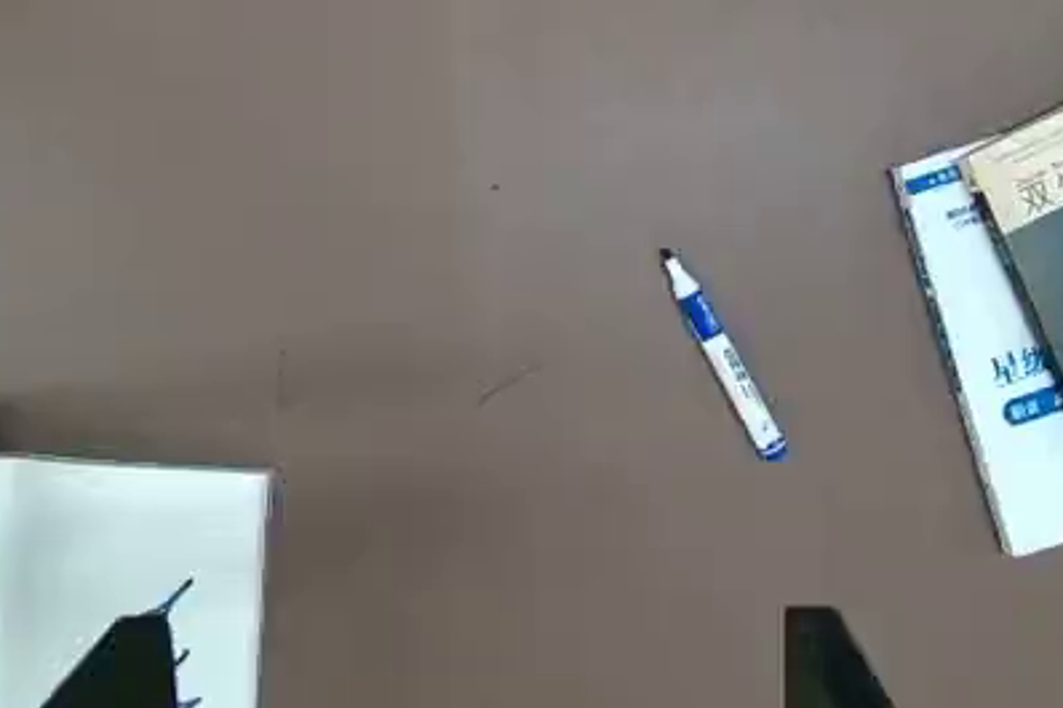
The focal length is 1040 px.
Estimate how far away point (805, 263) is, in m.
0.607
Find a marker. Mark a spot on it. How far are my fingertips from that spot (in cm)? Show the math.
Where the fingertips would meet: pixel (488, 615), depth ~ 15.6 cm
Marker: pixel (765, 434), depth ~ 59.8 cm
Ahead = object depth - fingertip depth = 59.8 - 15.6 = 44.2 cm
Right of the fingertips ~ 13.6 cm
Down from the fingertips ~ 5.0 cm
Distance = sqrt(ahead**2 + right**2 + down**2) = sqrt(44.2**2 + 13.6**2 + 5.0**2) = 46.5 cm
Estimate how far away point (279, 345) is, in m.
0.601
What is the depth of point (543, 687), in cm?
60.5
